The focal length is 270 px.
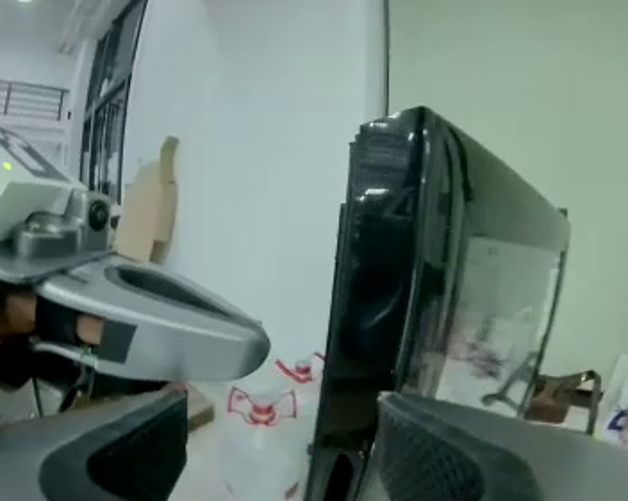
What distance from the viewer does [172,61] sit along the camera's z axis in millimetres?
1761

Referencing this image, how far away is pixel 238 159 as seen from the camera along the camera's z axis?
1393 mm

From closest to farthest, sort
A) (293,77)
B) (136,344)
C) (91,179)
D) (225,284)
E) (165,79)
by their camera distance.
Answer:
(136,344)
(293,77)
(225,284)
(165,79)
(91,179)

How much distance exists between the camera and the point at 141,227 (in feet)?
6.149

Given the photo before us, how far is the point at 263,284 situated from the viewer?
4.396 ft

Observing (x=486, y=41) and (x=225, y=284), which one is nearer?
(x=486, y=41)

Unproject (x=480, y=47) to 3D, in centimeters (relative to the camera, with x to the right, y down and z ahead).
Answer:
(70.2, -82.4, 88.0)

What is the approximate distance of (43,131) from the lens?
153.24 inches

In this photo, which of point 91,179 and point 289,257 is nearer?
point 289,257

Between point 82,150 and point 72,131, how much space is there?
1.915 ft

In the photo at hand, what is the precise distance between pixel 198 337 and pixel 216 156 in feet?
5.243

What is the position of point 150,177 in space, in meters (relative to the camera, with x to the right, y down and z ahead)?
(-1.269, -0.588, 1.849)

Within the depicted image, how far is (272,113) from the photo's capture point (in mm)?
1245

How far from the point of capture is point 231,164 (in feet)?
4.670

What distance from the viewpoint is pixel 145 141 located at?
2010 mm

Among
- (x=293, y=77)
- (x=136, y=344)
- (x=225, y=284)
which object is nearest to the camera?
(x=136, y=344)

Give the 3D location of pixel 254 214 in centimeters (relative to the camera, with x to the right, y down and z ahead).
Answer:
(-30.5, -18.5, 135.2)

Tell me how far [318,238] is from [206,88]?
1.296m

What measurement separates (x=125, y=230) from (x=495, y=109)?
266.5cm

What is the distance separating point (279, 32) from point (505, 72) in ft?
3.556

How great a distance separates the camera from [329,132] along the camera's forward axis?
1073 millimetres

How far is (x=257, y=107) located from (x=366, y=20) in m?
0.669

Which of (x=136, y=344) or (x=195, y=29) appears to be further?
(x=195, y=29)
